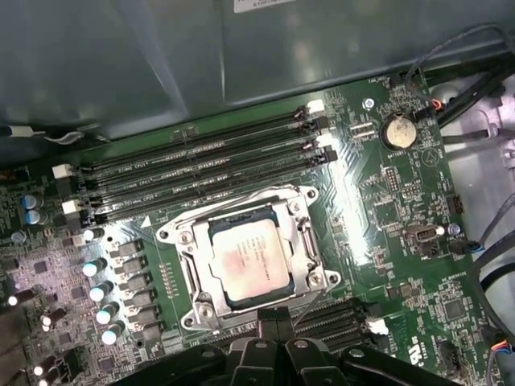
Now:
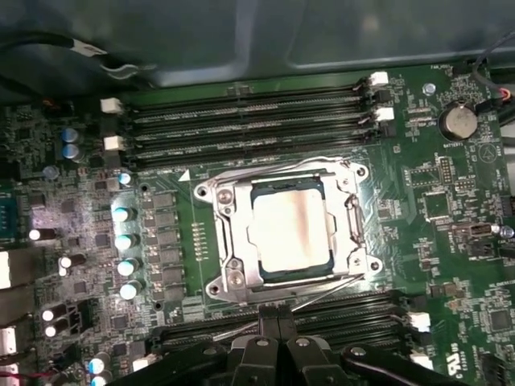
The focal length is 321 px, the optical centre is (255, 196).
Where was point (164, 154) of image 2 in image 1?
[123, 206]
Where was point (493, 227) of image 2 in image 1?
[438, 230]
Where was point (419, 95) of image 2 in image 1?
[360, 110]
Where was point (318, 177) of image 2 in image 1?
[270, 206]
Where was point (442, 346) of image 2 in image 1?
[404, 341]
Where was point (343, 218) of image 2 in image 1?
[298, 241]
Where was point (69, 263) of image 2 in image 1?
[49, 321]
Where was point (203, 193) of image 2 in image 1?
[165, 235]
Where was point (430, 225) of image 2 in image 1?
[382, 233]
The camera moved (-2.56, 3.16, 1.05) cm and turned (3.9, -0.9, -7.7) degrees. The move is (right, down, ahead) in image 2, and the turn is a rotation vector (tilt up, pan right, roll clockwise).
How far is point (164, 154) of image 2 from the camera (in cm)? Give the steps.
Same point in image 1: (123, 206)
Lens distortion: small
With the camera's turn undone = (123, 206) rotated by (-3.9, 0.9, 7.7) degrees = (127, 210)
Shift in y = 210 - 154 = 56 px
Pixels from centre = 210 - 196 = 14 px
Depth = (focal length * move down - pixels from centre * move ahead) / shift = (321 * 3.16 - 14 * 1.05) / 56 = (1014.36 - 14.7) / 56 = 999.66 / 56 = 17.9 cm
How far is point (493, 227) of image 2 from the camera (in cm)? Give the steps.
Same point in image 1: (438, 230)
Lens distortion: small
With the camera's turn undone = (438, 230) rotated by (-3.9, 0.9, 7.7) degrees = (439, 278)
Shift in x = 439 - 493 = -54 px
Pixels from centre = 439 - 255 = 184 px
Depth = (focal length * move right - pixels from centre * move ahead) / shift = (321 * (-2.56) - 184 * 1.05) / (-54) = (-821.76 - 193.2) / (-54) = -1014.96 / (-54) = 18.8 cm
